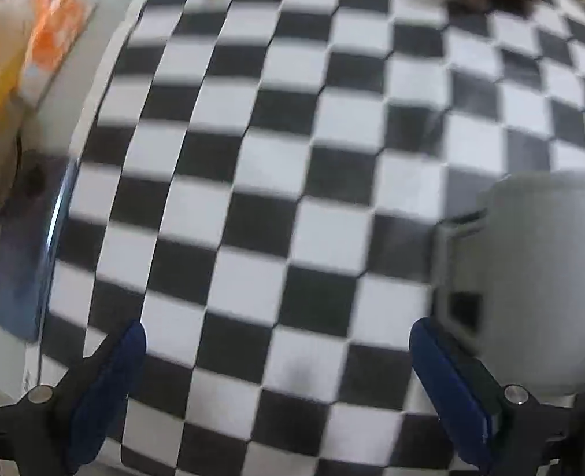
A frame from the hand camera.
- Tell me which of the surface at 111,169 and the surface at 380,467 sits nearer to the lens.
- The surface at 380,467
- Estimate depth: the surface at 521,101. In cm, please.
- Approx. 21.0 centimetres
- If you measured straight from the surface at 521,101 to the surface at 182,304 with a ruler, what would you get? In cm, please.
- Approx. 28.0 centimetres
- From where this photo was taken, how far away is the surface at 490,88? In cm, please.
- Approx. 21.4 centimetres
